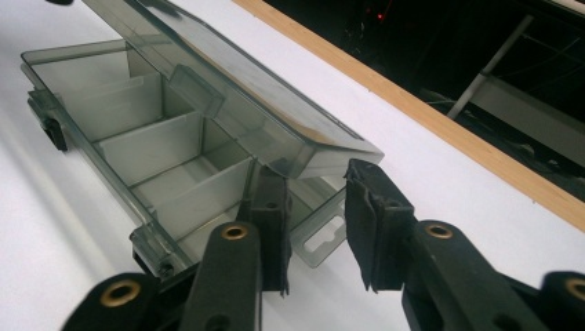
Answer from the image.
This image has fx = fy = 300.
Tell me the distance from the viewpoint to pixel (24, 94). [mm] 217 mm.
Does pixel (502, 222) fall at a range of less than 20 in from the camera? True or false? True.
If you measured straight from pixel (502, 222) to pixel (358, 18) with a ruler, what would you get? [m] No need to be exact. 1.60 m.
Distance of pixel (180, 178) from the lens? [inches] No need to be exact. 8 in.
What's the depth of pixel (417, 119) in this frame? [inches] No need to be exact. 15 in.
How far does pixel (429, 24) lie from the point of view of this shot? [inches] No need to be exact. 56 in.
